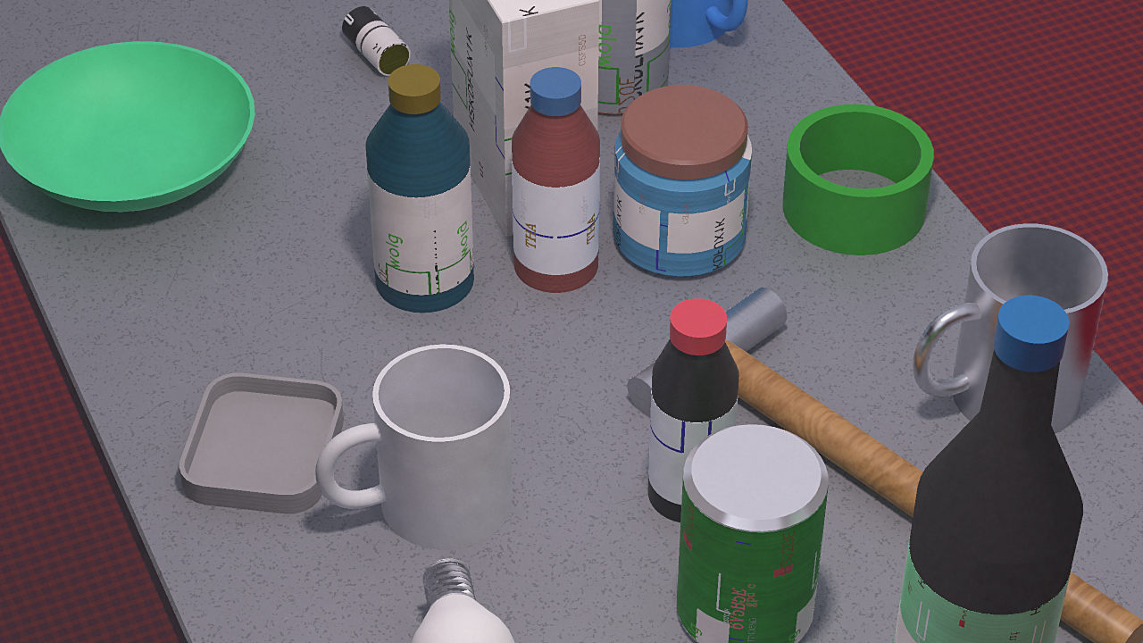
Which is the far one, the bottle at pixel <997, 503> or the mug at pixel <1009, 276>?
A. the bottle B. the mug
B.
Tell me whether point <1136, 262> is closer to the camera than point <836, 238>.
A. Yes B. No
B.
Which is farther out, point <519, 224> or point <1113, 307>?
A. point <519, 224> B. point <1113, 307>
B.
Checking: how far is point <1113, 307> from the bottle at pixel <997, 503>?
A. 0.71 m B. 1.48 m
B.
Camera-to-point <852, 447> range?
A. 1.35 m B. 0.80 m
A.
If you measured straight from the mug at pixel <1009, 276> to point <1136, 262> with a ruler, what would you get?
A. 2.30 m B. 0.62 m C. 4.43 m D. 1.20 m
D.
